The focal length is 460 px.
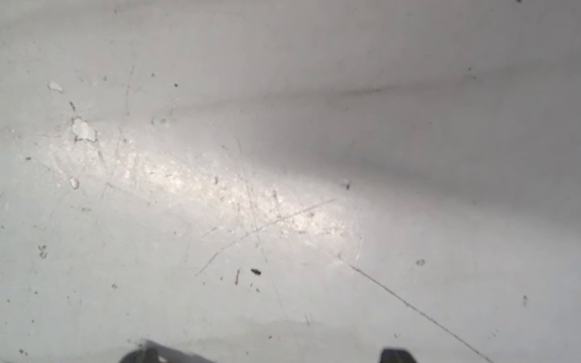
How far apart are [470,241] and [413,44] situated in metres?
0.059

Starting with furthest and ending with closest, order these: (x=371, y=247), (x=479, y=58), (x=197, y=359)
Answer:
(x=197, y=359) → (x=371, y=247) → (x=479, y=58)

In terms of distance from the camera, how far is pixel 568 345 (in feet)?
0.502

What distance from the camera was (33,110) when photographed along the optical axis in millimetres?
144

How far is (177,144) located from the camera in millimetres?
143

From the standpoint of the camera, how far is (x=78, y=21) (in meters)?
0.132

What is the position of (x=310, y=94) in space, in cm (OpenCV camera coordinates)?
(0.6, -2.4, 13.3)

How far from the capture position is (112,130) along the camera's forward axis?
0.144 m

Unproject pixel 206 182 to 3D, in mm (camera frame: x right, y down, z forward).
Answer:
(-27, -1, 147)

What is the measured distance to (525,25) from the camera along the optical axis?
121 mm

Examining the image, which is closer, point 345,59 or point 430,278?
point 345,59

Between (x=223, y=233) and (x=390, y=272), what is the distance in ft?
0.177

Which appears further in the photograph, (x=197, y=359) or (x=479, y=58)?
(x=197, y=359)

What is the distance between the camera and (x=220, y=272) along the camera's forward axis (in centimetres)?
15.8

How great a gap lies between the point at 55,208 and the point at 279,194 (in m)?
0.077

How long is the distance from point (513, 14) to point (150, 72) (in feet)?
0.339

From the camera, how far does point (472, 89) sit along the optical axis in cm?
12.8

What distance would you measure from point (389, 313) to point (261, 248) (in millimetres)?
45

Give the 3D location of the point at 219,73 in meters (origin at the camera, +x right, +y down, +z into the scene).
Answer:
(-0.021, -0.031, 0.134)

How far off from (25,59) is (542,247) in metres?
0.166

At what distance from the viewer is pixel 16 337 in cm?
17.8

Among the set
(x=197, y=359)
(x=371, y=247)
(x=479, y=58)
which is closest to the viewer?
(x=479, y=58)

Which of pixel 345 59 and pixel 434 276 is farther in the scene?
pixel 434 276
